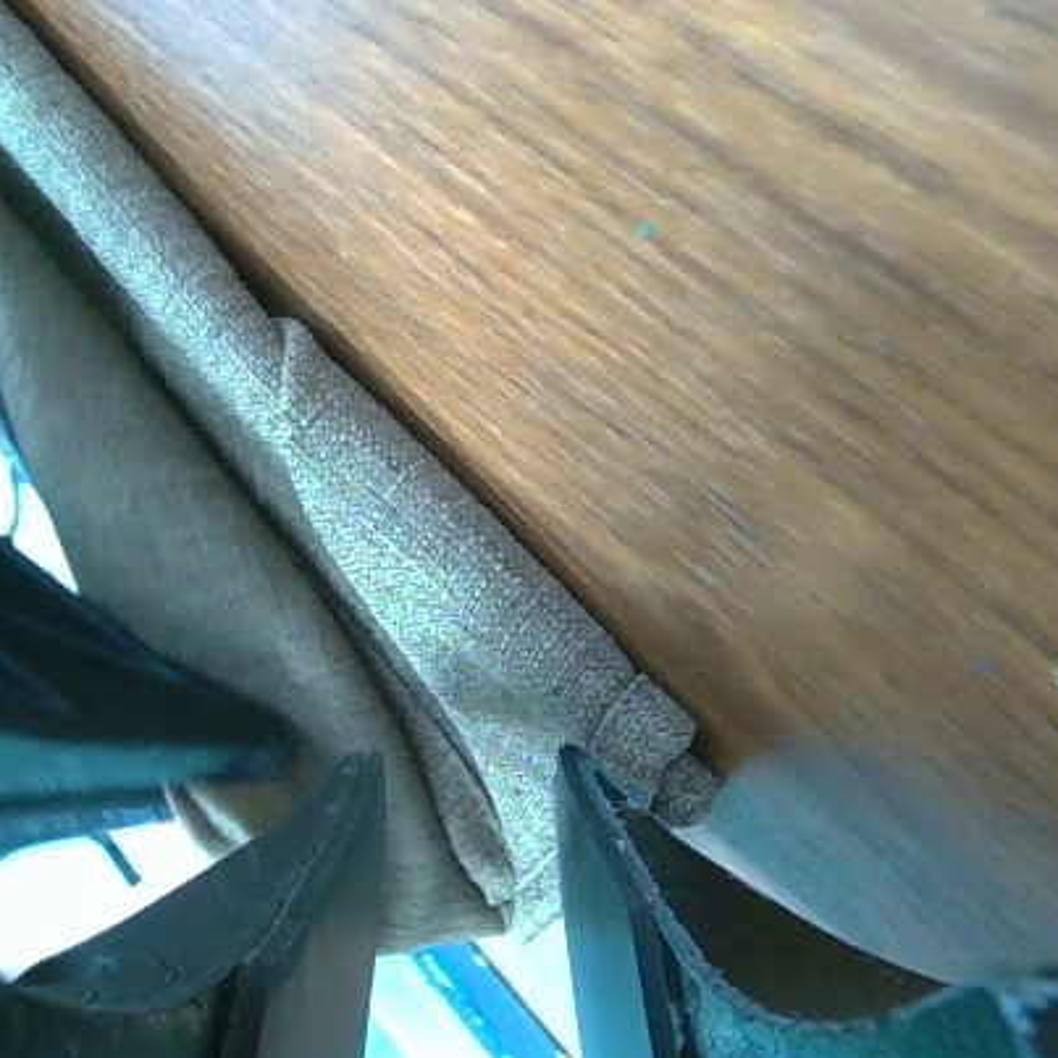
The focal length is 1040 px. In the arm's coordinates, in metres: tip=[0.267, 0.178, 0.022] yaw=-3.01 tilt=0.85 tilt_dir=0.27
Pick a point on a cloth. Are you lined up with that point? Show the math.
Cloth: pixel (253, 513)
Where the gripper would land if lowered straight down: (507, 741)
Gap right in the picture ≈ -0.064 m
Gap up in the picture ≈ -0.004 m
Picture right, in the arm's axes = (cos(yaw), sin(yaw)) = (cos(-3.01), sin(-3.01)) = (-0.991, -0.131)
Picture up, in the arm's axes = (-sin(yaw), cos(yaw)) = (0.131, -0.991)
Move = gap right × picture right + gap up × picture up = -0.064 × (-0.991, -0.131) + (-0.004) × (0.131, -0.991) = (0.063, 0.012) m
Goal = tip + move = (0.267, 0.178) + (0.063, 0.012) = (0.330, 0.190) m
Length of the move = √(0.063² + 0.012²) = 0.064 m
Lined up (within 0.02 m)? 0.064 ≥ 0.02, so no
